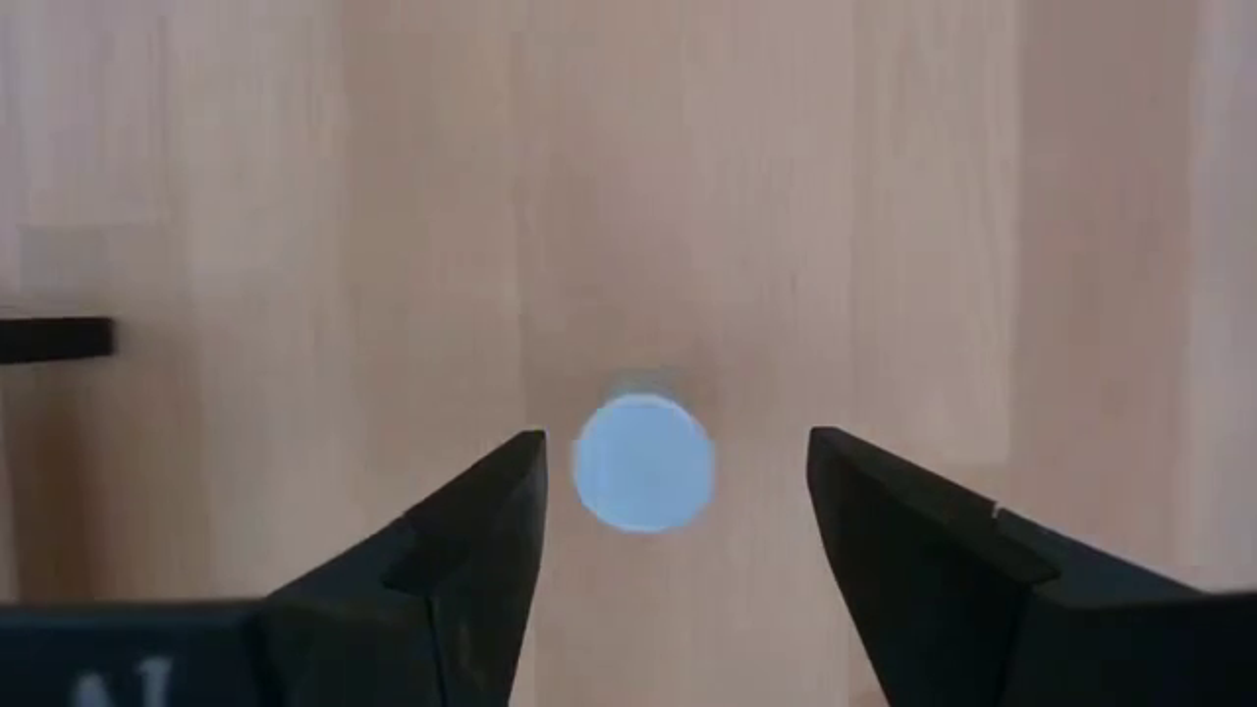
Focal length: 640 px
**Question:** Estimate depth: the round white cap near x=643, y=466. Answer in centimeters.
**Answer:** Around 12.0 cm.

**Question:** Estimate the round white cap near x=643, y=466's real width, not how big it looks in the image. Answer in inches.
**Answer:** Around 1.0 in.

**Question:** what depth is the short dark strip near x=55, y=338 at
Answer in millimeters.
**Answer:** Around 165 mm.

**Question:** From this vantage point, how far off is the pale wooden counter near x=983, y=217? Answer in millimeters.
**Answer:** Around 176 mm.

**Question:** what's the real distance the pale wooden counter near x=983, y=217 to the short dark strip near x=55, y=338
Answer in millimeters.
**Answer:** Around 251 mm.

